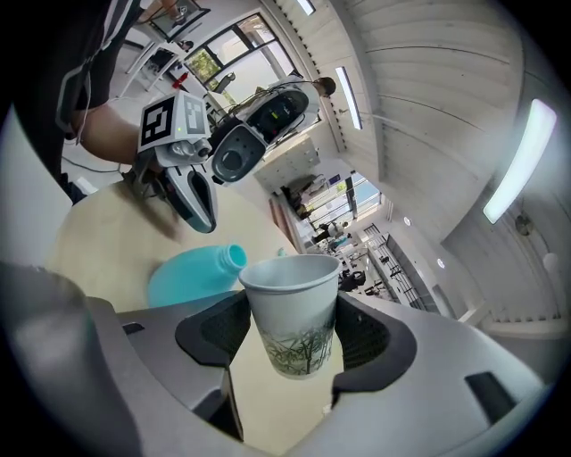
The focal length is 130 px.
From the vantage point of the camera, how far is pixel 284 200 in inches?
173.87

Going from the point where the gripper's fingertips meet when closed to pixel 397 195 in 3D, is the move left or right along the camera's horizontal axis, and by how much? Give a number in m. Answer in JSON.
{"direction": "right", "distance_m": 2.413}

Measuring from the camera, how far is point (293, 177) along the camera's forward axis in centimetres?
415.0

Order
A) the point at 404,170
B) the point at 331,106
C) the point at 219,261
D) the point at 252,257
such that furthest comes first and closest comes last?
the point at 331,106
the point at 404,170
the point at 252,257
the point at 219,261

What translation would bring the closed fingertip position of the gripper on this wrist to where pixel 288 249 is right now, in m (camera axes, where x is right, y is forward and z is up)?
(0.001, 0.559, -0.057)

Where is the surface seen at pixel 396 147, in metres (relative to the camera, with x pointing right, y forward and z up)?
(1.969, 1.891, 1.475)

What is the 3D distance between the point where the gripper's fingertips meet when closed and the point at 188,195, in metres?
0.178

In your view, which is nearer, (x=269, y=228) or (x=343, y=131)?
(x=269, y=228)

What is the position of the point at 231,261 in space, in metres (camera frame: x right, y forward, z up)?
(-0.050, 0.108, -0.030)

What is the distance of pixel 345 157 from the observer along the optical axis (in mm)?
3943

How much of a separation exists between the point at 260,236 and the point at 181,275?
1.185 ft

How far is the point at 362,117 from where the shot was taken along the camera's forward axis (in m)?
2.201

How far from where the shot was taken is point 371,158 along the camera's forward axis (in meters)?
2.952

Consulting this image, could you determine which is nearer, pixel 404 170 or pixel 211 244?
pixel 211 244

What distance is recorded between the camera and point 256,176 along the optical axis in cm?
380.8

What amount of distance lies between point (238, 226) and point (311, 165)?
413.4cm

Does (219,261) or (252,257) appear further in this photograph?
(252,257)

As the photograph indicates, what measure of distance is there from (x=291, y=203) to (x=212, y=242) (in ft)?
15.010

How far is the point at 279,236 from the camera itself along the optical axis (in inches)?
25.65

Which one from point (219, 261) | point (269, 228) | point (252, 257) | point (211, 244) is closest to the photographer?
point (219, 261)

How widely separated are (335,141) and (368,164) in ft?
4.570

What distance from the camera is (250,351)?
18.0 centimetres

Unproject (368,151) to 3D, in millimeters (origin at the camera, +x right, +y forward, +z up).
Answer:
(1991, 2899, 1946)

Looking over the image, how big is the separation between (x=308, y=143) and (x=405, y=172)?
2509mm

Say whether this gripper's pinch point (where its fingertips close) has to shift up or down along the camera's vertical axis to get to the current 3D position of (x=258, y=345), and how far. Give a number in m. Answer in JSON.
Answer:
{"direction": "down", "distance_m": 0.169}

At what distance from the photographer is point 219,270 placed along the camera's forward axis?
0.109 metres

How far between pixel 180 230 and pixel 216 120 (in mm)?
3837
